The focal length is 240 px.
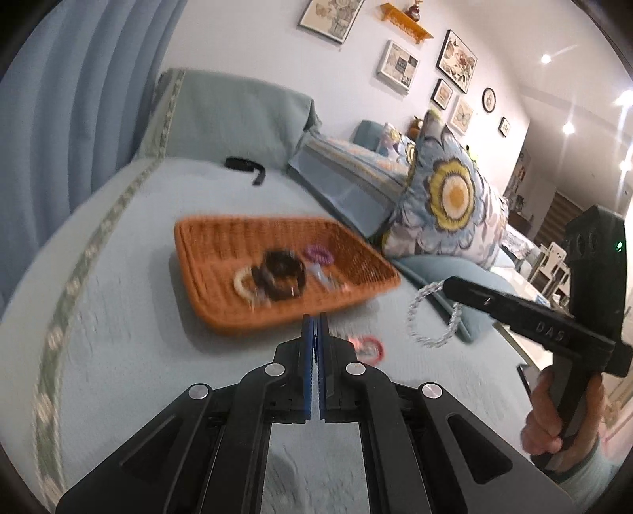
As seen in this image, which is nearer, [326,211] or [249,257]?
[249,257]

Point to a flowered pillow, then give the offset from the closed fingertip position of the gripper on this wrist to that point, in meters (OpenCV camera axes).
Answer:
(447,201), offset (0.306, -0.174, 0.366)

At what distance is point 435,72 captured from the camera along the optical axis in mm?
1272

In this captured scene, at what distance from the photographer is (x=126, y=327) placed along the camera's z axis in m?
0.191

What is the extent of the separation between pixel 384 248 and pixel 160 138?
1.013 meters

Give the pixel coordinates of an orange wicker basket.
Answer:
(197,277)

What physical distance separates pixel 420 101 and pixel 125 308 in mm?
1982

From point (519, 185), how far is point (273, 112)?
474.6cm

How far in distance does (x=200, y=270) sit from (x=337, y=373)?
26.7cm

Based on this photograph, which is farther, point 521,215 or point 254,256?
point 521,215

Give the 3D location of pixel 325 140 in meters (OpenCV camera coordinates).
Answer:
(0.045, -0.562, 1.029)

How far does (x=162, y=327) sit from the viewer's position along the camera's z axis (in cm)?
21.2

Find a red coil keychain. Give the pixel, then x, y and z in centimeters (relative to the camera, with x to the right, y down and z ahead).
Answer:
(370, 347), at (6.9, 10.9, 29.0)

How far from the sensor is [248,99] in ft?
3.031

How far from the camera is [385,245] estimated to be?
565mm

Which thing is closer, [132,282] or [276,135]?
[132,282]

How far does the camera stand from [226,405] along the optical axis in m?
0.063

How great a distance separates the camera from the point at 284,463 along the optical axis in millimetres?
145

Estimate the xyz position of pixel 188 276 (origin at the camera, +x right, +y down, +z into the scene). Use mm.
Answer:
(-119, 14, 205)

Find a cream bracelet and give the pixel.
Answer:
(239, 279)

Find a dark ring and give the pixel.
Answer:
[282,270]

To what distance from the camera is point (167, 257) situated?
0.305m

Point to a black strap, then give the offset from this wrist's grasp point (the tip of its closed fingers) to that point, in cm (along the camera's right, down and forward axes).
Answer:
[245,165], offset (-29.8, -43.9, 80.9)
